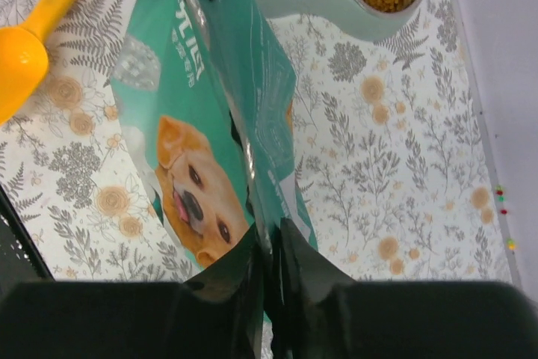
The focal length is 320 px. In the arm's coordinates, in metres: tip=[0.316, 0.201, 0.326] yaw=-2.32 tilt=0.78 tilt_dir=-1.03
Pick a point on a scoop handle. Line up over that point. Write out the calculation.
Scoop handle: at (47, 19)
Where the gripper would land: (217, 167)
Offset right in the image: about -0.185 m
Offset up in the image: about 0.175 m
Image right, in the arm's axes = (cos(yaw), sin(yaw)) = (cos(-2.32), sin(-2.32)) = (-0.681, -0.732)
Image up, in the arm's axes = (-sin(yaw), cos(yaw)) = (0.732, -0.681)
Move = offset right * image right + offset up * image up = -0.185 * (-0.681, -0.732) + 0.175 * (0.732, -0.681) = (0.254, 0.016) m
Target = tip + move = (0.316, 0.201) + (0.254, 0.016) = (0.570, 0.217) m
Distance to move = sqrt(0.254^2 + 0.016^2) = 0.255 m
Already lined up (within 0.02 m)? 0.255 >= 0.02, so no
